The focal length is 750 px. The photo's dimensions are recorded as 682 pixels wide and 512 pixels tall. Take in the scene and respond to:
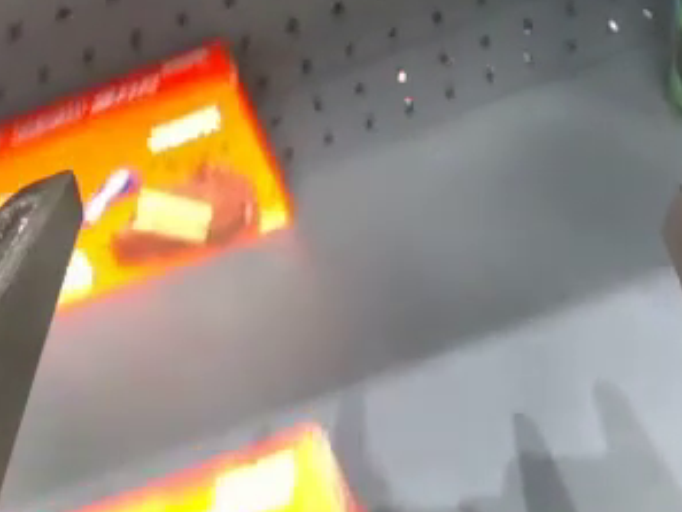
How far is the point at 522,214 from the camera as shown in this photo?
0.393 m

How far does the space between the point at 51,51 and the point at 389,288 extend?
19.9 cm

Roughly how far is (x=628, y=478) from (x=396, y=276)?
142mm

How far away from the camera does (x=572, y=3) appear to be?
41.9 centimetres

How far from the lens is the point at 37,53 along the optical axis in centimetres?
35.7

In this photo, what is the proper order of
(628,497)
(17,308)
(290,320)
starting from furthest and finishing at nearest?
(290,320), (628,497), (17,308)

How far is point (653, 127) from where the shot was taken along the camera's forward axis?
0.414 metres

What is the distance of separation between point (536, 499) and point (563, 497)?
0.010 metres

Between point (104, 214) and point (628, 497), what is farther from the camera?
point (104, 214)

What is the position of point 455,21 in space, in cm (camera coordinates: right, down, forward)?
(6.1, -12.4, 40.3)

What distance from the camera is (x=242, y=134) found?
0.384 m

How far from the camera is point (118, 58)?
0.372 meters

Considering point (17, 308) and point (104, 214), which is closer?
point (17, 308)

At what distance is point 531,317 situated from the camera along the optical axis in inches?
13.87

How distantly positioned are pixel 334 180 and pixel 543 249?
0.125 m

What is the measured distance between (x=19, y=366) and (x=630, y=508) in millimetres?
248

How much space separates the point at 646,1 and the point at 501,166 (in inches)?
5.06

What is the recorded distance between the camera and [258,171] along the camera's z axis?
40.2 cm

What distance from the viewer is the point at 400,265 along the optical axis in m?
0.388

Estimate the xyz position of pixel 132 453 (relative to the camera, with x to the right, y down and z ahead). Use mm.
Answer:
(-95, 90, 347)

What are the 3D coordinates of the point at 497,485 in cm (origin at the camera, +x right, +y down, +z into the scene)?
(6.1, 8.9, 30.1)

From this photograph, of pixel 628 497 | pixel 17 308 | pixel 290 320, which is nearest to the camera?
pixel 17 308
